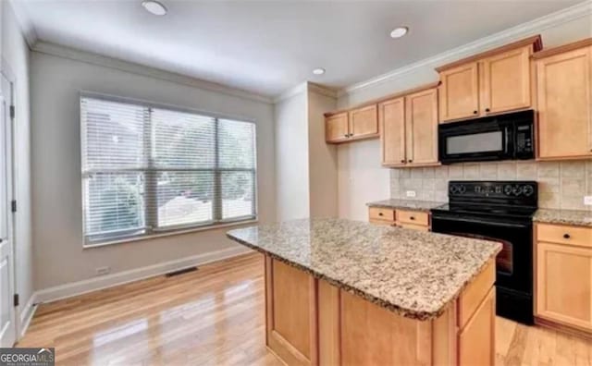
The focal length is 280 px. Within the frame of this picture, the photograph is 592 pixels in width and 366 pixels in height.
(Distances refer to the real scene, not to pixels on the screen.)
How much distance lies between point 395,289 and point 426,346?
1.08 ft

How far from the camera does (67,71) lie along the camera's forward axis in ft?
10.1

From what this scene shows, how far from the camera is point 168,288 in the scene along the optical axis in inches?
129

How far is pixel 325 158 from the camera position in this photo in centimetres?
457

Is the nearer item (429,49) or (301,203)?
(429,49)

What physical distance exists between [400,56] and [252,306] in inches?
131

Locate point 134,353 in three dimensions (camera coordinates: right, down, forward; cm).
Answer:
(-121, 128, 208)

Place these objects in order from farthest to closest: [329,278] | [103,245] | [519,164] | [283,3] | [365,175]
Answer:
[365,175], [103,245], [519,164], [283,3], [329,278]

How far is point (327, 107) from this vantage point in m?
4.61

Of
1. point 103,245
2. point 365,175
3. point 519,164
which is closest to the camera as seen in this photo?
point 519,164

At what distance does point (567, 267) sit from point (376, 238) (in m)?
1.66

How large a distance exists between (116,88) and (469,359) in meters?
4.15

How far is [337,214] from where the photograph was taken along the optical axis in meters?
4.75

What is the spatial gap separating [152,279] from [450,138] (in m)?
3.97

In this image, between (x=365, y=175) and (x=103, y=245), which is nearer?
(x=103, y=245)

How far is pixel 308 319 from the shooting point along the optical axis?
165cm

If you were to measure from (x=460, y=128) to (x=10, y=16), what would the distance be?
4.19m

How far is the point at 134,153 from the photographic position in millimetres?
3553

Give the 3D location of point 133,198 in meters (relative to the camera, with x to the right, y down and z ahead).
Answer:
(-2.09, 0.20, 3.57)

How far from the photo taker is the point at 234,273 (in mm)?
3771

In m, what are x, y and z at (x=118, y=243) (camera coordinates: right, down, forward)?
(-2.19, 0.75, 3.43)

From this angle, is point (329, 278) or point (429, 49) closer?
point (329, 278)

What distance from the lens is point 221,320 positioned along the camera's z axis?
2.54 metres
